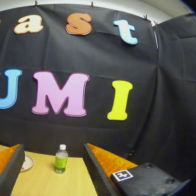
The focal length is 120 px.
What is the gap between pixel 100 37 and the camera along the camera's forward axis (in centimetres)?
76.5

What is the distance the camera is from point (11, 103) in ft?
2.110

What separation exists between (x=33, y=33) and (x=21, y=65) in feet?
0.934

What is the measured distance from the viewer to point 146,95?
0.879 metres

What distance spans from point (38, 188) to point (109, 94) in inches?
28.97

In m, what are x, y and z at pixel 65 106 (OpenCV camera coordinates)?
(-0.203, 0.062, 0.730)

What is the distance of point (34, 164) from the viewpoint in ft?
1.749

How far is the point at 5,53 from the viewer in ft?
1.977

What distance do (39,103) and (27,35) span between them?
1.879 feet

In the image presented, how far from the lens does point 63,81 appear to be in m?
0.718

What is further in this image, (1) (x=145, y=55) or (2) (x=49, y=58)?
(1) (x=145, y=55)

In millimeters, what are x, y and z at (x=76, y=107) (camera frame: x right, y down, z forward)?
(-131, 67, 745)

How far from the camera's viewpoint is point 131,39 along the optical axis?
0.835 meters

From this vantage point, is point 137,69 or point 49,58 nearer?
point 49,58

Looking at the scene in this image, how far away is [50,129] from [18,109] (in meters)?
0.269

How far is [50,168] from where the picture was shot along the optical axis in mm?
534
